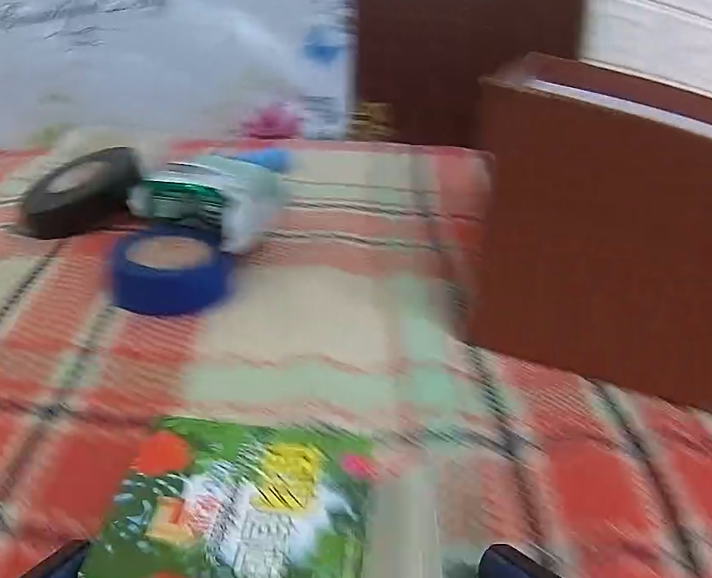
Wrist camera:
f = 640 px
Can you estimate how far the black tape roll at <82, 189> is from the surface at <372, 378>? Straight-line distance, the surface at <372, 378> to the black tape roll at <82, 189>: 7.5 in.
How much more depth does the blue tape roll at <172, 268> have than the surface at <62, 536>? The extra depth of the blue tape roll at <172, 268> over the surface at <62, 536> is 4.2 in.
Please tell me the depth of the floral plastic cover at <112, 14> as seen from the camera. From the lens, the floral plastic cover at <112, 14> is about 18.2 in away.
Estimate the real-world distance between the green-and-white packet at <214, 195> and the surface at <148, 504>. Taking depth into account, the green-and-white packet at <214, 195> and the surface at <148, 504> are 6.6 in apart.
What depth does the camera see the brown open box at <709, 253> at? Along the camera's viewing axis, the brown open box at <709, 253> is 7.3 in out.
